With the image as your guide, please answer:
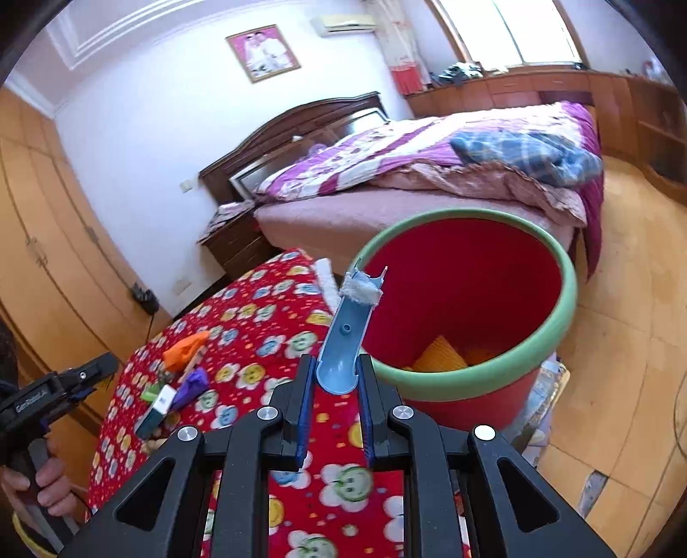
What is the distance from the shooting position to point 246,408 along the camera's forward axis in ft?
0.809

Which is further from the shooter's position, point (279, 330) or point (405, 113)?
point (405, 113)

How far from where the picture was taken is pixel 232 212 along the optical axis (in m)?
1.826

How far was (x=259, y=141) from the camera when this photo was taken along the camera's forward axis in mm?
1959

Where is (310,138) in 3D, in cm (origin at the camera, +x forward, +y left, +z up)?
(212.4, 24.9, 141.6)

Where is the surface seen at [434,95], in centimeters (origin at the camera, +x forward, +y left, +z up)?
(230.8, -112.9, 231.0)

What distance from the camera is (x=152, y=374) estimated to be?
0.418 metres

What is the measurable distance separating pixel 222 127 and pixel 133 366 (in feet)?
6.898

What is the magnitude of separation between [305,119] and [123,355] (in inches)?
92.92

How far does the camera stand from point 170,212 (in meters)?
1.777

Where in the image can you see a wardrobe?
[39, 258]

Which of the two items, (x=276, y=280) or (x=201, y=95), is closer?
(x=276, y=280)

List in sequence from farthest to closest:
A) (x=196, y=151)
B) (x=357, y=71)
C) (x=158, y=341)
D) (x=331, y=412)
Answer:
(x=357, y=71) → (x=196, y=151) → (x=158, y=341) → (x=331, y=412)

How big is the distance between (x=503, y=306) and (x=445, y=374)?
0.757ft

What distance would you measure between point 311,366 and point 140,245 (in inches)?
90.38

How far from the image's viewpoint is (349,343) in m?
0.121

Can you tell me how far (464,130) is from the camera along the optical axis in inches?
42.08

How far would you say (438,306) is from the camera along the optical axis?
37.5 centimetres
